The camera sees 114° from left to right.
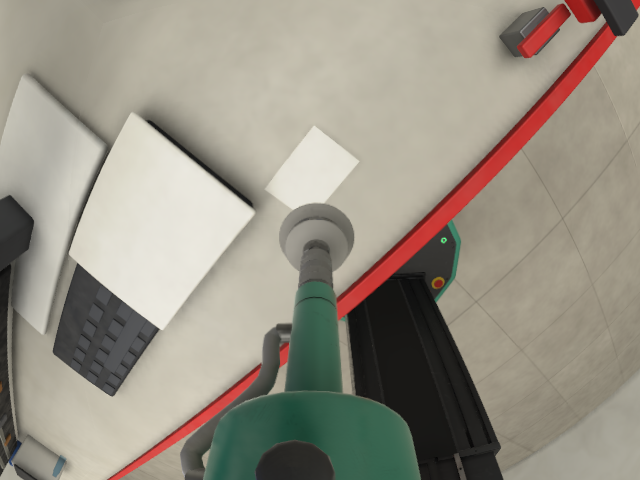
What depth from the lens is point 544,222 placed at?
123.7cm

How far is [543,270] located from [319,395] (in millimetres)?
1720

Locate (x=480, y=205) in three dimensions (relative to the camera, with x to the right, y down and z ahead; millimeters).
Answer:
(663, -143, 1207)

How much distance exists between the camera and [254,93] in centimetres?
34.0

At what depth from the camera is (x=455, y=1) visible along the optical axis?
286mm

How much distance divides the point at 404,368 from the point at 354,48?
657 mm

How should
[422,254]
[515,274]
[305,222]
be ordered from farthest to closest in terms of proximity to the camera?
[515,274]
[422,254]
[305,222]

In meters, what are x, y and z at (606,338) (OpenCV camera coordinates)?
(2.125, 0.731, 1.624)

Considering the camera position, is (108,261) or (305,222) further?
(108,261)

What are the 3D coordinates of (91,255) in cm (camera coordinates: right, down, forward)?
(-34.0, 2.3, 39.3)

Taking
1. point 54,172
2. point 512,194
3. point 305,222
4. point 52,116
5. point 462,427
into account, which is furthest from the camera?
point 512,194

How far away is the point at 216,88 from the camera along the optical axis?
336 millimetres

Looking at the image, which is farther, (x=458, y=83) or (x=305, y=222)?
(x=458, y=83)

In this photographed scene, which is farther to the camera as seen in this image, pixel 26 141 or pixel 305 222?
pixel 26 141

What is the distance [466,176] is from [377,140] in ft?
0.414

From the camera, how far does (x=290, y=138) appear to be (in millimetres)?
364

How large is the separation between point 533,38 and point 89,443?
149.0 centimetres

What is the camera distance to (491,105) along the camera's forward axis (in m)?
0.341

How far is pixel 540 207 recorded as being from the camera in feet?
3.956

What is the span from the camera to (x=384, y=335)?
31.54 inches

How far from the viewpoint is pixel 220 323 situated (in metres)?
0.484

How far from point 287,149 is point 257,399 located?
13.36 inches

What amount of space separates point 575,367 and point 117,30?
2880 millimetres
